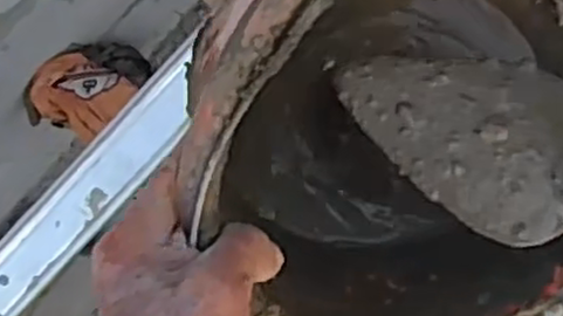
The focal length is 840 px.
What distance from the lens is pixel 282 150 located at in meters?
0.509

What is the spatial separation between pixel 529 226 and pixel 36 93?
1699 mm

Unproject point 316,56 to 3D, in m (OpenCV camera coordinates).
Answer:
(0.021, -0.062, 0.510)

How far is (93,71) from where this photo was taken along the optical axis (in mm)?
1971

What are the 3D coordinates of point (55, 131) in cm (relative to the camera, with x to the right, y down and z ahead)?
(-58.0, -6.7, 212.6)

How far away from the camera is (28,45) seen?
1.671 meters

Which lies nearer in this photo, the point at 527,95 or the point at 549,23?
the point at 527,95

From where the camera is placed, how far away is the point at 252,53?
34.3 centimetres

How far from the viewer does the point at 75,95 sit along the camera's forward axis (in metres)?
1.978

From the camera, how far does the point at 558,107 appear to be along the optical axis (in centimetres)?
39.3

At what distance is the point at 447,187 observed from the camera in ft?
1.281

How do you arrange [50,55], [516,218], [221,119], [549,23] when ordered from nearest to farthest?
[221,119] < [516,218] < [549,23] < [50,55]

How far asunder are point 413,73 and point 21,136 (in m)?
1.768

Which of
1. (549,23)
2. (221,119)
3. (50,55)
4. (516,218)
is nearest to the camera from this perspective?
(221,119)

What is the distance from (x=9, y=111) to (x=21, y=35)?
0.317 metres

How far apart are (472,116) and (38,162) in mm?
1910

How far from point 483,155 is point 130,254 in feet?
0.544

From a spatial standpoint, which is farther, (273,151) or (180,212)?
(273,151)

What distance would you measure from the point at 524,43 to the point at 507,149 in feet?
0.404

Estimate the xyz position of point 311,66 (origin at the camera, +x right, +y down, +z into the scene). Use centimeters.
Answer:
(1.8, -5.6, 50.7)

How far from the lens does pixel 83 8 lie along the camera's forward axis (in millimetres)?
1783

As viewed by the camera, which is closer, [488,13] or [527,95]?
[527,95]

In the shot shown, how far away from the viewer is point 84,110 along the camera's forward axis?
2.026 metres
